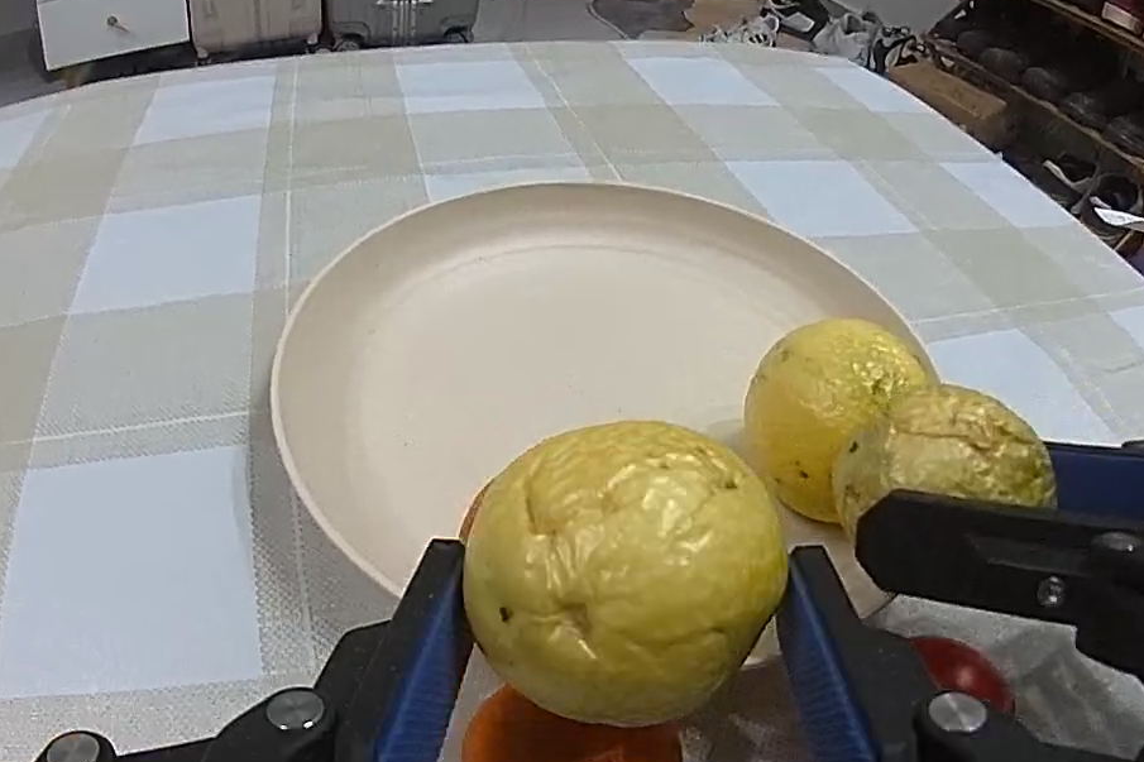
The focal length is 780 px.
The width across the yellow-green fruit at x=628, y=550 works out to 0.05 metres.
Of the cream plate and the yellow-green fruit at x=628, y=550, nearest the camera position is the yellow-green fruit.
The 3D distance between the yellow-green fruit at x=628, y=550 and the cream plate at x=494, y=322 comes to 0.20 metres.
